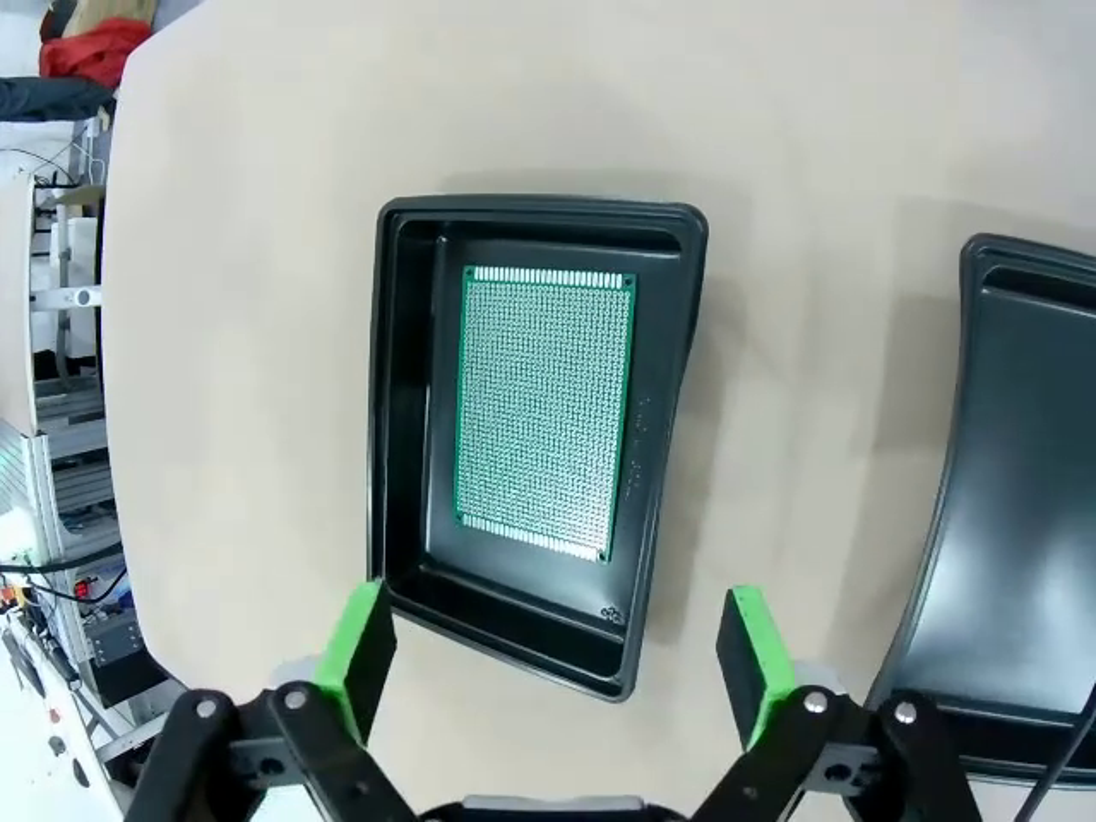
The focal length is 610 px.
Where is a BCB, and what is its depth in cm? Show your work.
Location: (542, 413)
Opposite edges: (532, 546), (549, 269)
Size in pixels = √((549 − 532)² + (546 − 269)²) = 278 px
True size ≈ 12.2 cm
Distance from the camera = focal length × true size ÷ size in pixels = 610 × 12.2 ÷ 278 = 26.8 cm
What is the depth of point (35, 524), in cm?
106.1
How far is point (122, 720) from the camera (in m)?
1.67
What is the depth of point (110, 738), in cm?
142.8
